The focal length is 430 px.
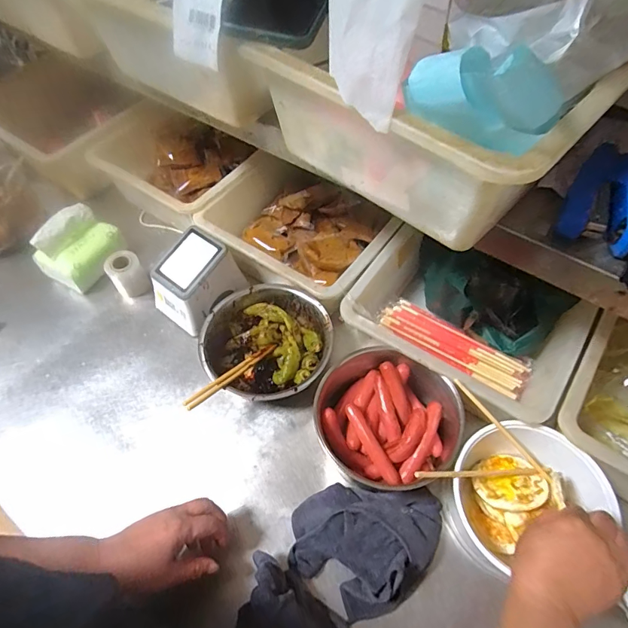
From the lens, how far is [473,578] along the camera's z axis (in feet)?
1.594

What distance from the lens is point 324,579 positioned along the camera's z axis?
0.490 metres

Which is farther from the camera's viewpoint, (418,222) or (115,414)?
(115,414)

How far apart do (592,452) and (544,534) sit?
0.123 m

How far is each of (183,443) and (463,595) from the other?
0.388m

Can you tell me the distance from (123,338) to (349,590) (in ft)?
1.594

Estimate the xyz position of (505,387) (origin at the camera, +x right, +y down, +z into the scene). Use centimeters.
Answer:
(25.6, 9.8, 57.1)

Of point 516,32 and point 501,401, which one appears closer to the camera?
point 516,32

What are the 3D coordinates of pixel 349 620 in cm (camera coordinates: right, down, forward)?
(3.9, 33.9, 47.2)

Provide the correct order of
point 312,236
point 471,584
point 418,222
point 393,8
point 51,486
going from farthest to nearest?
point 312,236, point 51,486, point 471,584, point 418,222, point 393,8

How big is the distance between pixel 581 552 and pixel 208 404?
458mm

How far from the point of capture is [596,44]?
0.313 m

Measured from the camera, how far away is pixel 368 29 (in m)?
0.271

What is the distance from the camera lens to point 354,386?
0.571m

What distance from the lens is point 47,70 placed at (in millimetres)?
961

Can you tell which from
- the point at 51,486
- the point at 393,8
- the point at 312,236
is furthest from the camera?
the point at 312,236

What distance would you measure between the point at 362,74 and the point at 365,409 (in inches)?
16.01

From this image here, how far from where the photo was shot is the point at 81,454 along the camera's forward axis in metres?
0.582

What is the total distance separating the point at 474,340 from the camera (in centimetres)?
60.6

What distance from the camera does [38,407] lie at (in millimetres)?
620

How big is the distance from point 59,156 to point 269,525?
2.414 feet

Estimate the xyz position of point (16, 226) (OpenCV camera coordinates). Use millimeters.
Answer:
(-532, -157, 763)
